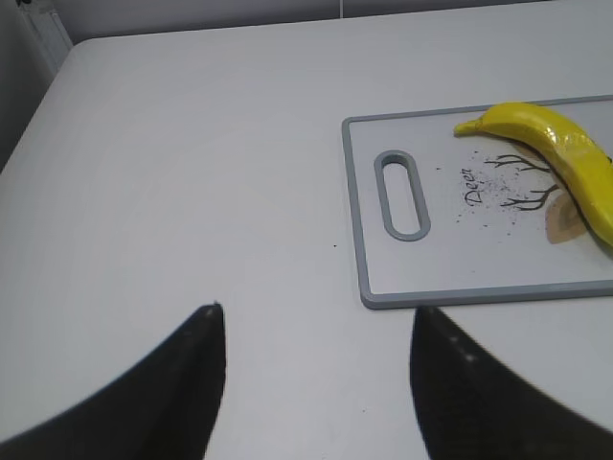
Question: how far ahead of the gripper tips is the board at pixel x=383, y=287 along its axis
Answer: Approximately 23.3 centimetres

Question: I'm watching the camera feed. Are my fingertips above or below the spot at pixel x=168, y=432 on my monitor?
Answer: Above

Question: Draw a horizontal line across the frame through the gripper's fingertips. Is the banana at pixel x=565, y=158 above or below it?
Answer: Above

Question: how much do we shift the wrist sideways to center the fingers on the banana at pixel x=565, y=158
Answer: Right by 22.1 centimetres

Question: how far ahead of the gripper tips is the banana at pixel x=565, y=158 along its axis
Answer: Approximately 30.7 centimetres

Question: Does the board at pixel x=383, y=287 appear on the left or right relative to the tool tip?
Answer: Right

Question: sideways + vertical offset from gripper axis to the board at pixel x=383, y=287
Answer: Right by 5.6 centimetres, down by 11.4 centimetres

